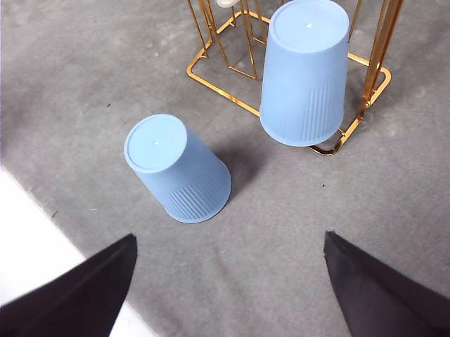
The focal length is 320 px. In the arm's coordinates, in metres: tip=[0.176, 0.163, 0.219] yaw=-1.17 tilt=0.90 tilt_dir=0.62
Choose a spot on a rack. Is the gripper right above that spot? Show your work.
Rack: at (223, 93)
Where the gripper would land: (285, 300)
Gap right in the picture ≈ -0.059 m
Gap up in the picture ≈ 0.241 m
Picture right, in the arm's axes = (cos(yaw), sin(yaw)) = (cos(-1.17), sin(-1.17)) = (0.390, -0.921)
Picture up, in the arm's axes = (-sin(yaw), cos(yaw)) = (0.921, 0.390)
Move = gap right * picture right + gap up * picture up = -0.059 * (0.390, -0.921) + 0.241 * (0.921, 0.390) = (0.199, 0.148) m
New position = tip + move = (0.176, 0.163) + (0.199, 0.148) = (0.375, 0.311) m
Distance to move = sqrt(0.199^2 + 0.148^2) = 0.248 m
Lined up (within 0.02 m)? 0.248 >= 0.02, so no
